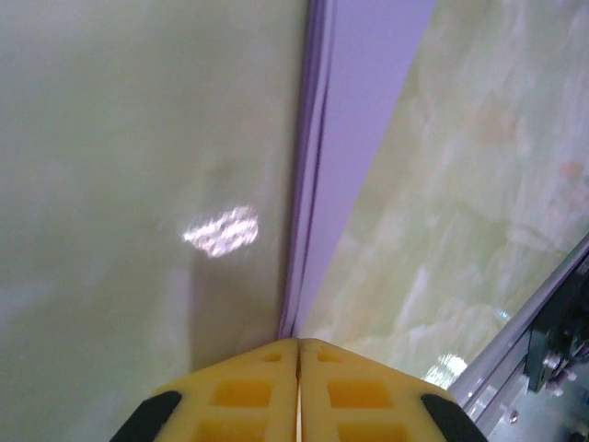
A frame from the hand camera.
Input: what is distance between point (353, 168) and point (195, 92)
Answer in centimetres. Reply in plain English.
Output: About 4.5 centimeters, straight-line.
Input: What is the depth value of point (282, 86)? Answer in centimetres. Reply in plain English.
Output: Maybe 7.2 centimeters.
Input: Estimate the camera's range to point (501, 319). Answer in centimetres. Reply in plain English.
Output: Somewhere near 20.3 centimeters.
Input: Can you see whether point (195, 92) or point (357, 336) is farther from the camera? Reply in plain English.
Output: point (357, 336)
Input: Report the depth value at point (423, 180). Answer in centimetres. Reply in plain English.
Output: The depth is 11.4 centimeters.
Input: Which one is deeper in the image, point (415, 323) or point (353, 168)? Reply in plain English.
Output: Point (415, 323), by depth.
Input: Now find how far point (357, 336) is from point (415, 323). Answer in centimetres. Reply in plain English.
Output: Just about 3.5 centimeters.
